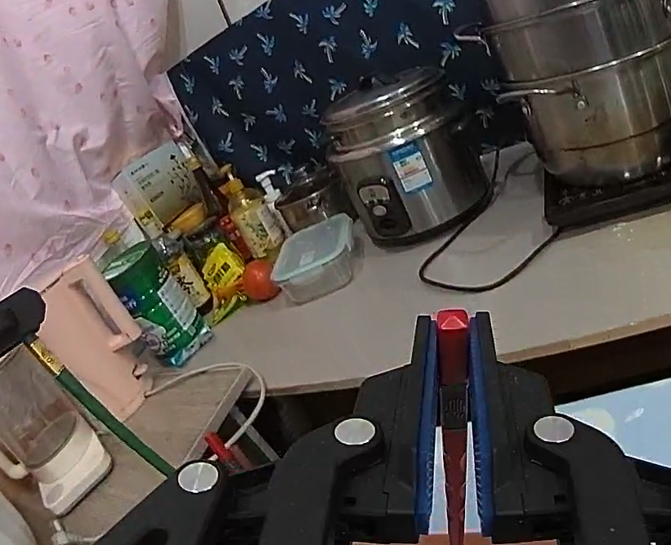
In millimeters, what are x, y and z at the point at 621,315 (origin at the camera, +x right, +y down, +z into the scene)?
(294, 53, 468)

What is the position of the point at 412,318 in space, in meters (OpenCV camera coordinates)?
(0.101, 0.061, 0.671)

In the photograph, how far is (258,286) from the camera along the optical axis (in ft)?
3.10

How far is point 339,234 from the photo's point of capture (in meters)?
0.88

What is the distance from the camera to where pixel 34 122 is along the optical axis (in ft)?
2.88

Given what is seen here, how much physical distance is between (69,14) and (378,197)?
31.60 inches

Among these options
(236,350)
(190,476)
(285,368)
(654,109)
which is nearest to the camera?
(190,476)

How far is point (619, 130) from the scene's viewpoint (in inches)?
21.40

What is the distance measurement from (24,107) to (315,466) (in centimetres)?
106.7

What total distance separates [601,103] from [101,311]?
0.78 m

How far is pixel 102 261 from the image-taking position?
0.95 meters

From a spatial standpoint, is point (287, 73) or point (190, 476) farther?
point (287, 73)

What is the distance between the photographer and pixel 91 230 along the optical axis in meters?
0.99

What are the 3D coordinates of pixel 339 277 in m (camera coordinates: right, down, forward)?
(0.007, 0.008, 0.843)

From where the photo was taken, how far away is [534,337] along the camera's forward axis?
0.52 meters

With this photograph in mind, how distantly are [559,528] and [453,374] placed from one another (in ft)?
0.17

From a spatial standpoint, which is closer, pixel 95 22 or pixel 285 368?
pixel 285 368

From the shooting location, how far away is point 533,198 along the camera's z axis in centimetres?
79.2

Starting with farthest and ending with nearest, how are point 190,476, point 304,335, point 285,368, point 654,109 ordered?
1. point 304,335
2. point 285,368
3. point 654,109
4. point 190,476

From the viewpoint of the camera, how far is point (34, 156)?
868mm

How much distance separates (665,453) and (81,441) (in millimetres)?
736

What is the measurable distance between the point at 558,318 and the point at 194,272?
2.463 ft

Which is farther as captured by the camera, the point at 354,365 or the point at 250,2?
the point at 250,2
